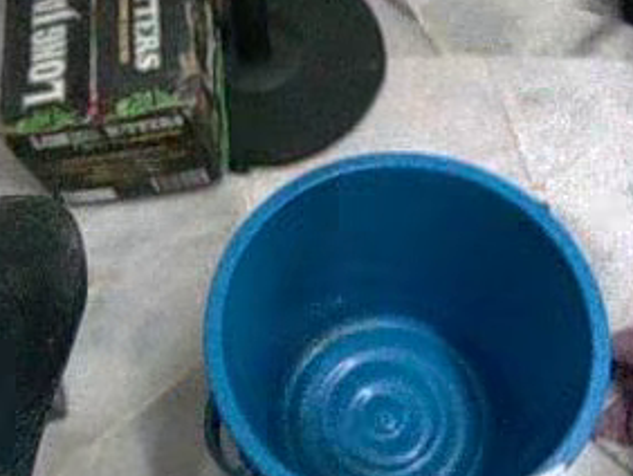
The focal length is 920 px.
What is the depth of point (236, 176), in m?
0.934
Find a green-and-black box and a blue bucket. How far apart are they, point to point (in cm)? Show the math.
Green-and-black box: at (111, 99), depth ~ 81.3 cm
Blue bucket: at (405, 324), depth ~ 84.2 cm
Gap in the image plane ~ 33.4 cm
Depth gap = 84.2 - 81.3 = 2.9 cm
Distance = sqrt(gap in the image plane**2 + depth gap**2) = sqrt(33.4**2 + 2.9**2) = 33.5 cm
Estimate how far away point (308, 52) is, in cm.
98.7
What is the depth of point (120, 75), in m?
0.822
